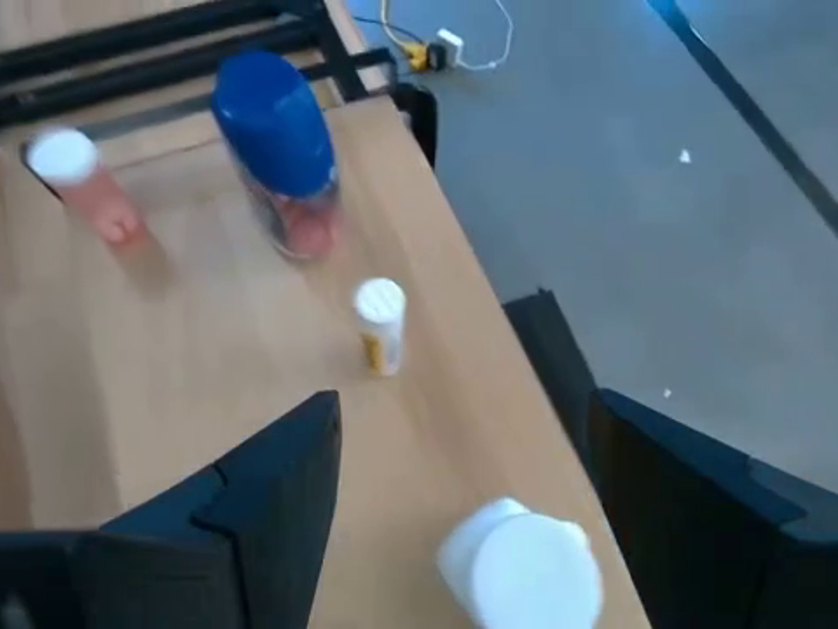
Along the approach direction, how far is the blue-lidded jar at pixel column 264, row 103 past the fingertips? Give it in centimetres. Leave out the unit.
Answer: 14.0
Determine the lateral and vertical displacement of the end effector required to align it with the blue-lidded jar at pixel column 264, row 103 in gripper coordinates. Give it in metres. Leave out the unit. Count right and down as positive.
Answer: -0.071, -0.055
